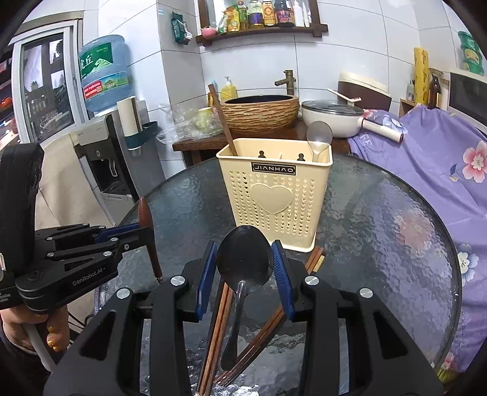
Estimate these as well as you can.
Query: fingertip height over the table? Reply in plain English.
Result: I'd estimate 13.9 centimeters.
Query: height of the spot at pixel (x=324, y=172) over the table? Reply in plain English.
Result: It's 14.6 centimeters up.
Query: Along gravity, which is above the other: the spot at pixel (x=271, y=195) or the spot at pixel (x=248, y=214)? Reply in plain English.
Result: It's the spot at pixel (x=271, y=195).
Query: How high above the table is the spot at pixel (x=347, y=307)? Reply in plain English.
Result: Its height is 16.5 centimeters.
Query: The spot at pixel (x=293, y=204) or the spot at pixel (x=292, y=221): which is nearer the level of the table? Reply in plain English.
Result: It's the spot at pixel (x=292, y=221).
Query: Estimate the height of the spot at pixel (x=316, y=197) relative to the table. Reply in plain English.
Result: It's 11.1 centimeters up.
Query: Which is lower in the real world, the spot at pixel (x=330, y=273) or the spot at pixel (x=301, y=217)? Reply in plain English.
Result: The spot at pixel (x=330, y=273) is lower.
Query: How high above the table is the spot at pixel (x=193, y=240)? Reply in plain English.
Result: Its height is 0.0 centimeters.
